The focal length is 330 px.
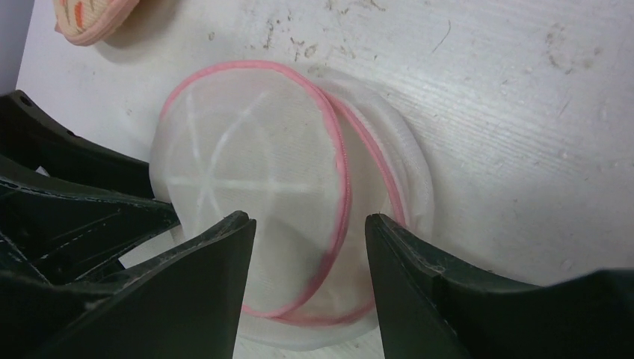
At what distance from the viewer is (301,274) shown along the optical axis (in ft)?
0.51

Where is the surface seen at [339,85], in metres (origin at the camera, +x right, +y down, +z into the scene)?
(0.016, -0.058, 0.202)

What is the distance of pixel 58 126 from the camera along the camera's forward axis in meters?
0.22

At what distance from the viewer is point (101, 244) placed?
194 mm

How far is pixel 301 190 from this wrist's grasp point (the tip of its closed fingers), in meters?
0.01

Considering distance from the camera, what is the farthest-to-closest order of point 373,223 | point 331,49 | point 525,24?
point 331,49 → point 525,24 → point 373,223

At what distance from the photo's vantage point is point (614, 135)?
0.14 metres

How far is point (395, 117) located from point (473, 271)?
0.12 metres

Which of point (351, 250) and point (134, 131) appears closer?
point (351, 250)

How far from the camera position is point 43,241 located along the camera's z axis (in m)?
0.18

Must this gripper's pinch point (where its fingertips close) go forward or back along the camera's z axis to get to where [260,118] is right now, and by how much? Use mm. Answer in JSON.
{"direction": "forward", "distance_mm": 21}

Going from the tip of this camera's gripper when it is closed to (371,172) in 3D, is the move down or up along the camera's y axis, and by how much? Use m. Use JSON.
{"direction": "up", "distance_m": 0.022}

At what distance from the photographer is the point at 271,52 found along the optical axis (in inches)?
9.16

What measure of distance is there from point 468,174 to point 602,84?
2.62 inches

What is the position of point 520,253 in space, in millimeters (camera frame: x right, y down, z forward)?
(99, 36, 155)

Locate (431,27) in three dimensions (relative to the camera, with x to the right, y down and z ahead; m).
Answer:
(0.064, -0.083, 0.177)

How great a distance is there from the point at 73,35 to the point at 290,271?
0.31 metres

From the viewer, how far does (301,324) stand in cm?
18.3

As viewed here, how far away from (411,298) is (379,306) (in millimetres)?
44

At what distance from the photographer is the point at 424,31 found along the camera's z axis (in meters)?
0.18

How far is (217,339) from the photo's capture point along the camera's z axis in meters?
0.10

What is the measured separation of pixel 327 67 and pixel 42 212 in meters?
0.18

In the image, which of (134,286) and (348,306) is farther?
(348,306)

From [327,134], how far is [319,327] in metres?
0.11

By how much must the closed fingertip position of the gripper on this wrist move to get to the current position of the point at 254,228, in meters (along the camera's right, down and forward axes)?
(-0.026, 0.005, 0.006)

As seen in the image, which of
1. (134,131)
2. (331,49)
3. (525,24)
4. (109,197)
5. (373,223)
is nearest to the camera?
(373,223)

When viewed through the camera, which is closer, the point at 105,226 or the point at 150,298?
the point at 150,298
